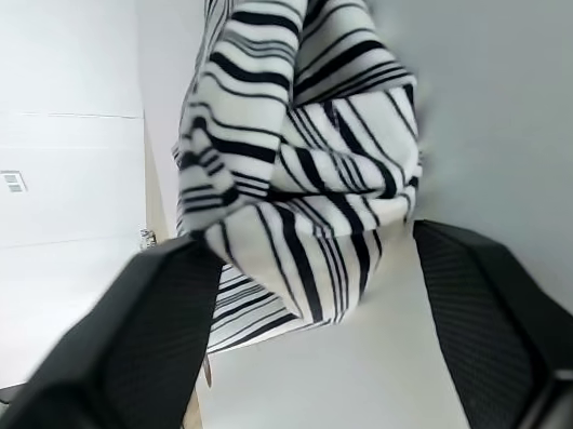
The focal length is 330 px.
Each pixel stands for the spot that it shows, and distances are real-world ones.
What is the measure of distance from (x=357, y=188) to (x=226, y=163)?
38mm

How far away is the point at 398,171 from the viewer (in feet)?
0.297

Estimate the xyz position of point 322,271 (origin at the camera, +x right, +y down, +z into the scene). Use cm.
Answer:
(1.1, 1.7, 9.4)

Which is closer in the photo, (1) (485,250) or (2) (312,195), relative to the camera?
(1) (485,250)

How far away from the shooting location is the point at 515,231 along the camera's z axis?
77 mm

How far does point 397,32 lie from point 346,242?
67 millimetres

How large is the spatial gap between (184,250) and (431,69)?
3.28 inches

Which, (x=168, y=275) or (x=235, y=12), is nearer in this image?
(x=168, y=275)

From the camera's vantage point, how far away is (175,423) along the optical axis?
70 mm

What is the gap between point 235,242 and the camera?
8.7 cm

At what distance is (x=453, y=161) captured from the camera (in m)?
0.089

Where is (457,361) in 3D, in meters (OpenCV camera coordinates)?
(0.039, 0.034, 0.073)

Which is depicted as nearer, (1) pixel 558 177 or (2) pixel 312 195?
(1) pixel 558 177

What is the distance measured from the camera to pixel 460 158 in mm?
88

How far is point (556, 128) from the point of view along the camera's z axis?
0.231ft

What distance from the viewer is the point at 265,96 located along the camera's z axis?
95 millimetres

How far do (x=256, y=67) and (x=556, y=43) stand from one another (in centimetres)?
7.3

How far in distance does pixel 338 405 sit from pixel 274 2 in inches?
6.15

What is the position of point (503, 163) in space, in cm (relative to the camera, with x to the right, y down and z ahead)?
(5.3, -1.2, 7.9)

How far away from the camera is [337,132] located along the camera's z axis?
99mm
